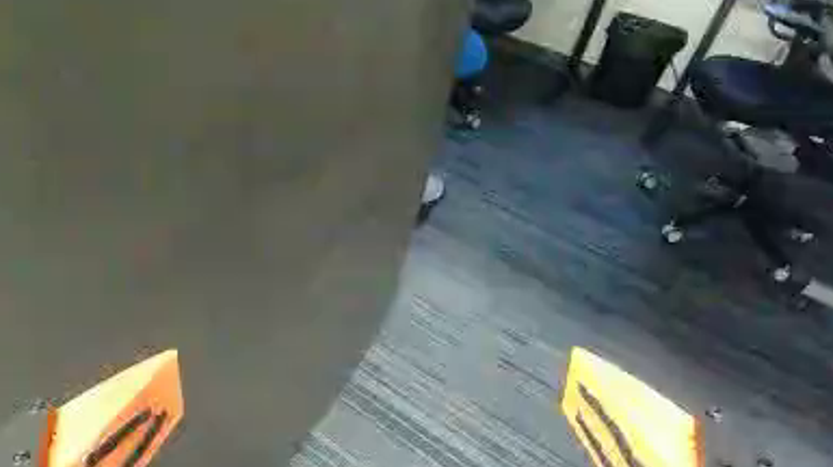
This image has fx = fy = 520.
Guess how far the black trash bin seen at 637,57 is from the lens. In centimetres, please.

262.3 centimetres

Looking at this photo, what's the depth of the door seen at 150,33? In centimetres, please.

28.7 centimetres

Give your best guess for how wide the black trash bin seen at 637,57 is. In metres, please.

0.326 metres

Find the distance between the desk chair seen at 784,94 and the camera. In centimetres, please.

160.0 centimetres

